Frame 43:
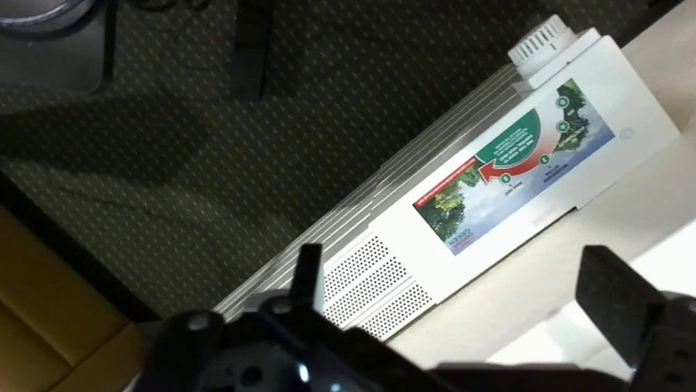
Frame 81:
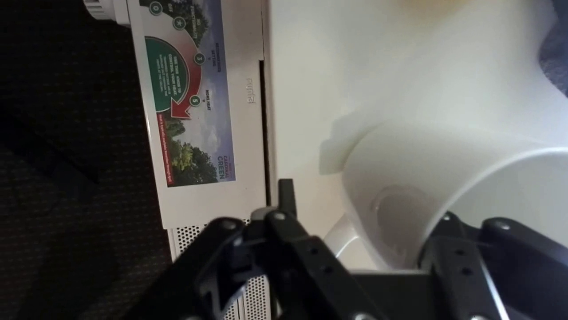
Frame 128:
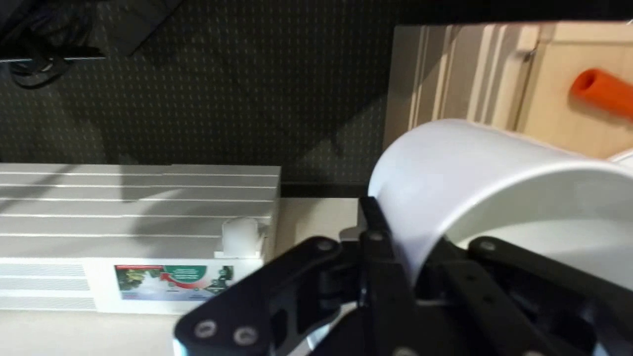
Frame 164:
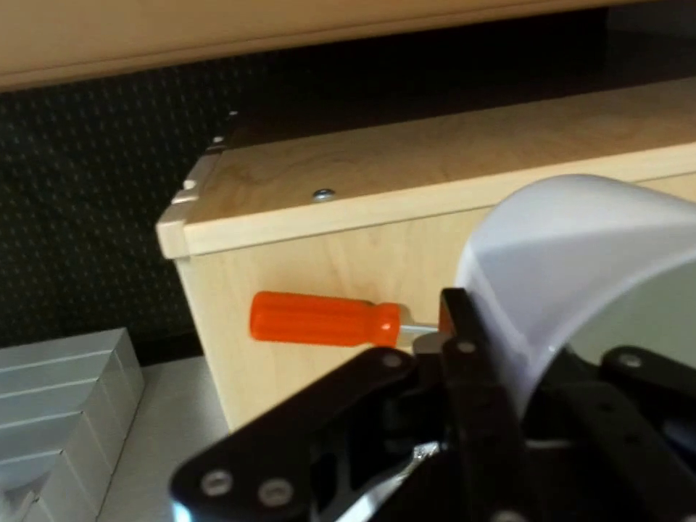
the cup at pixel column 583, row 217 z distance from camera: 137 mm.
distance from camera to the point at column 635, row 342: 181 mm.
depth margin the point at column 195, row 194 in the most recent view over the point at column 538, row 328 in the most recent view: 239 mm.
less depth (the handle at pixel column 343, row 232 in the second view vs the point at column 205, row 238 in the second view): The point at column 205, row 238 in the second view.
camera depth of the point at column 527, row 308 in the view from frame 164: 123 mm.
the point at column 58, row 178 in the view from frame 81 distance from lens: 920 mm.
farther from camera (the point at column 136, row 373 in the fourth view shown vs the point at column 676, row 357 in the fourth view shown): The point at column 136, row 373 in the fourth view shown.
